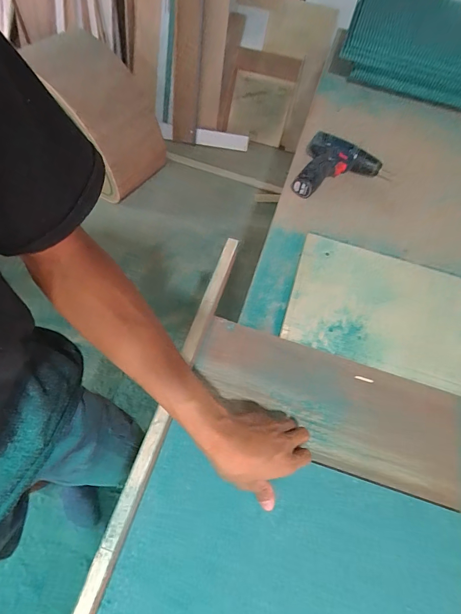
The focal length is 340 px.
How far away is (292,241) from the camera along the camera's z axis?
64.7 centimetres

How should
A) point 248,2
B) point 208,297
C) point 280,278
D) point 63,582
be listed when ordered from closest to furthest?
point 208,297 → point 280,278 → point 63,582 → point 248,2

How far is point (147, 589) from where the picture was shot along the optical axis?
14.61 inches

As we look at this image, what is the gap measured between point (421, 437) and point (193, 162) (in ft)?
5.998

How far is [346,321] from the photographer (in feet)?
1.887

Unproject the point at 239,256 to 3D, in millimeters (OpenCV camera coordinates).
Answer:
(40, -223, 1511)

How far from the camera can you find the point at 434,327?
1.898 feet

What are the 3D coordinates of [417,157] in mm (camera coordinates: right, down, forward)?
(428, -343, 780)

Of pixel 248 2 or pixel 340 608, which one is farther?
pixel 248 2

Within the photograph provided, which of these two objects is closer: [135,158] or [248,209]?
[135,158]

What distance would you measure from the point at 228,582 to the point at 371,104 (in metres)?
1.043

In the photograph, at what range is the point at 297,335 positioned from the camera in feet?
1.826

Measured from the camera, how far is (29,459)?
0.428 metres

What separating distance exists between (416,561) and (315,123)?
3.149 ft

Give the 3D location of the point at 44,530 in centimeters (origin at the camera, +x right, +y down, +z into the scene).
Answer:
(-56.9, 68.5, 104.3)

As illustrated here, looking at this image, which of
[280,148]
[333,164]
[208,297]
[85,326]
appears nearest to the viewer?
[85,326]

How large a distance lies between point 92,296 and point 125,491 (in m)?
0.225

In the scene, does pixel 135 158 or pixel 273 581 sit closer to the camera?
pixel 273 581

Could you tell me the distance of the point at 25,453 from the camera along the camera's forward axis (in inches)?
16.69

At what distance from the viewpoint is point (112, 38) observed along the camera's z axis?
2.081 meters

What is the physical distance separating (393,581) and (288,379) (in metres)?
0.257

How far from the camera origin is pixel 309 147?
2.467 ft

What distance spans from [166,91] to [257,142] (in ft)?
2.294
